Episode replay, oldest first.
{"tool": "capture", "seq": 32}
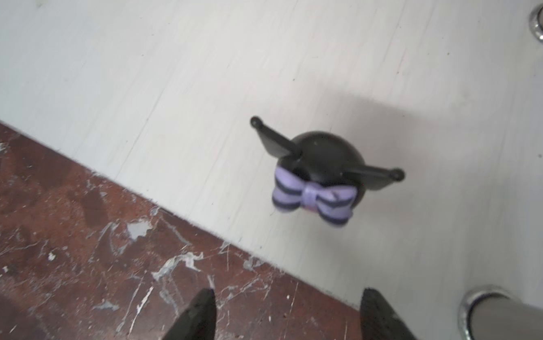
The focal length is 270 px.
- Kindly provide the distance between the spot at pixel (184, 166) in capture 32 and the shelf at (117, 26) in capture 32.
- roughly 119 mm
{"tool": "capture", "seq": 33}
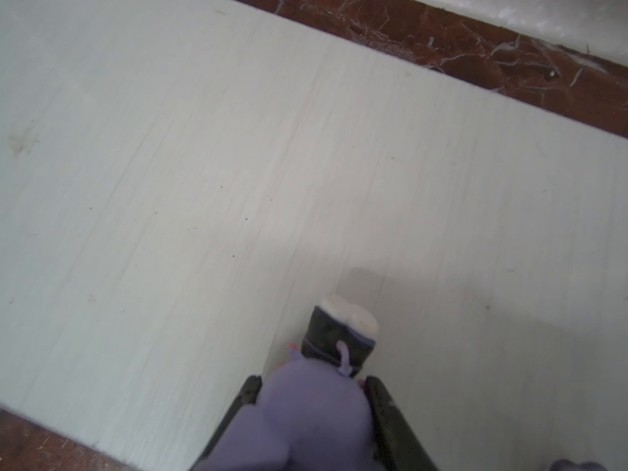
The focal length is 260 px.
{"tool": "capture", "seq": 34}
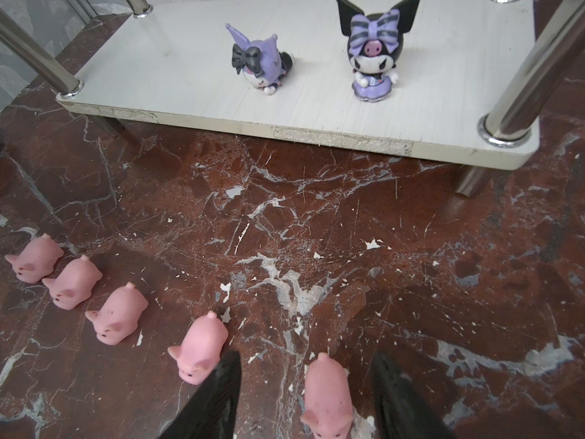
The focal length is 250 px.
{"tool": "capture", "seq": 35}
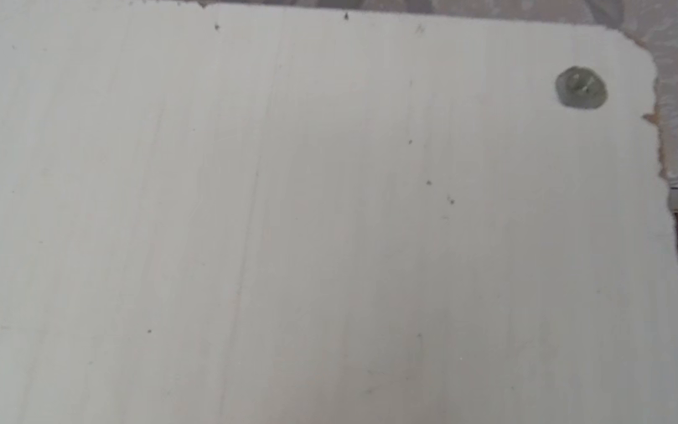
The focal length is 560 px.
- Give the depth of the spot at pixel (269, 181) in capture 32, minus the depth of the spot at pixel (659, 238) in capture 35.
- 27 mm
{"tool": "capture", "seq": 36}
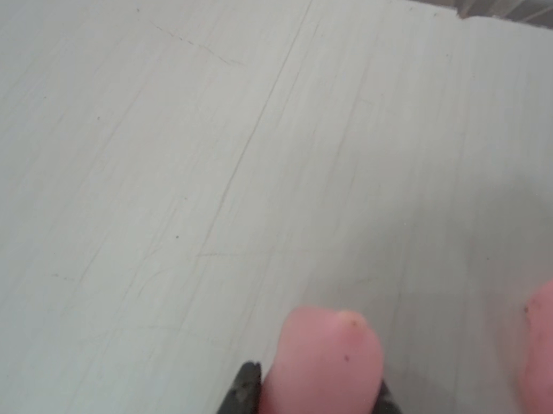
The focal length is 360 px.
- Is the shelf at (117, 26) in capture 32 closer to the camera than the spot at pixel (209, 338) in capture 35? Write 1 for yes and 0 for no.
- 0
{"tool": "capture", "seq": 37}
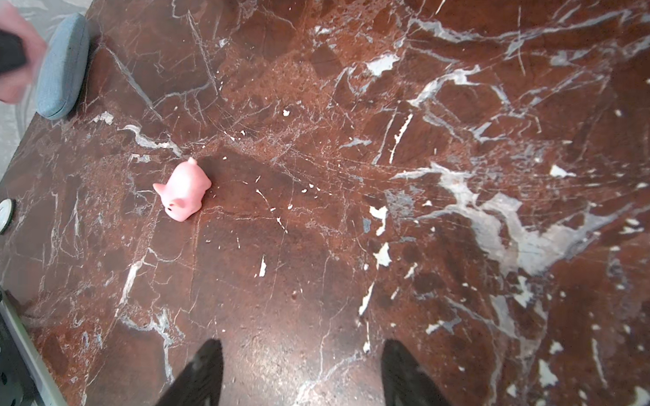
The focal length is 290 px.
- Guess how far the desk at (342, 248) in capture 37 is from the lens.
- roughly 187 mm
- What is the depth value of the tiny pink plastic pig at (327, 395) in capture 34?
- roughly 158 mm
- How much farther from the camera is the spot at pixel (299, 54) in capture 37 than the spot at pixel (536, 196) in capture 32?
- 106 mm
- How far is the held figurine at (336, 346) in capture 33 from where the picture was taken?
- roughly 86 mm
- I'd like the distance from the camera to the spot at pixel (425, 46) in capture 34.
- roughly 217 mm
